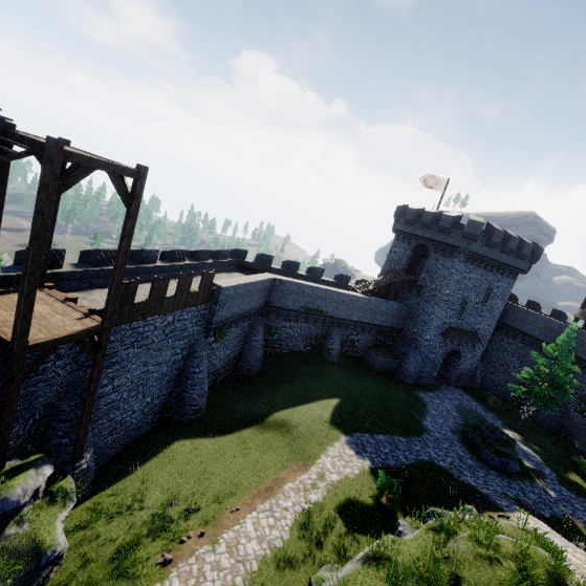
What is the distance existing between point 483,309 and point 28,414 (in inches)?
1511

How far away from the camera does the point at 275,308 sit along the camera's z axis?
2985cm

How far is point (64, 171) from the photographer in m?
12.5

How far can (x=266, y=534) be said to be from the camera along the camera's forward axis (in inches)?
547

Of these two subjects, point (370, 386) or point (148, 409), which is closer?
point (148, 409)

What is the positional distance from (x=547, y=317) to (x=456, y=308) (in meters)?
11.6

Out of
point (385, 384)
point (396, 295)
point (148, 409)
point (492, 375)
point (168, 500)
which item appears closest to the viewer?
point (168, 500)

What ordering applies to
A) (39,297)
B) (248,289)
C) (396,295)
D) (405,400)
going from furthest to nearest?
(396,295)
(405,400)
(248,289)
(39,297)

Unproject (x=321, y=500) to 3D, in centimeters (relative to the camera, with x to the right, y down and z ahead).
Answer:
(133, 978, 1636)

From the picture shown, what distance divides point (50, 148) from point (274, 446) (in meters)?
18.5

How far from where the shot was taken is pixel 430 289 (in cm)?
3455

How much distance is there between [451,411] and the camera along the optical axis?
101 ft

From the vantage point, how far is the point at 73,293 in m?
15.9

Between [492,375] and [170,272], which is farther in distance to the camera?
[492,375]

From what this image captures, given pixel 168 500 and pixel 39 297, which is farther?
pixel 168 500

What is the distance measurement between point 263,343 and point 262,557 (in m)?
18.9

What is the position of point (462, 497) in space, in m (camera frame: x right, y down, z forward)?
(9.03, 10.84, 18.42)

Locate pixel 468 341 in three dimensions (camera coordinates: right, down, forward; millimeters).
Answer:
(18538, 5060, 35857)

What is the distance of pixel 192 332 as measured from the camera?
20.8 meters

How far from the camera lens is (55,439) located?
13.5m

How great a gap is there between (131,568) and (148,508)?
3.54m

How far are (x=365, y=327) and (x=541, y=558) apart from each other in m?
25.2

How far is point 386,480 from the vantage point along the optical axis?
58.4ft
